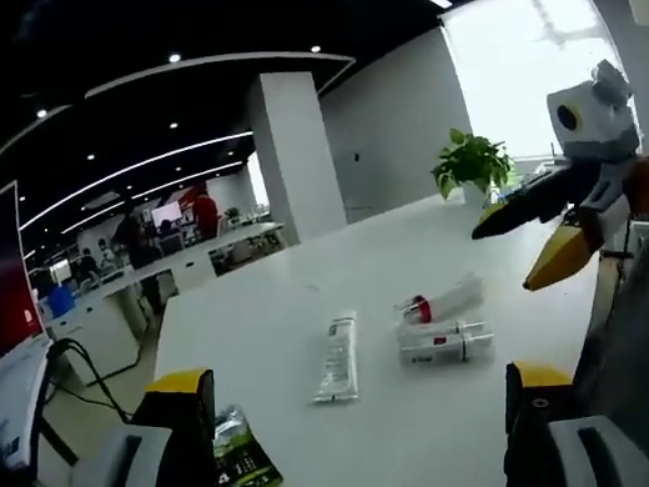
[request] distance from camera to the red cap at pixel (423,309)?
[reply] It's 37.6 cm away.
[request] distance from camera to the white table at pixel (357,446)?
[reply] It's 20.5 cm away.
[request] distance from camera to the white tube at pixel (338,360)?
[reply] It's 33.1 cm away.
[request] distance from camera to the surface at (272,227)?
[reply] It's 261.1 cm away.
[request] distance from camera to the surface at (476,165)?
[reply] It's 96.5 cm away.
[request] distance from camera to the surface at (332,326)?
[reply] It's 40.3 cm away.
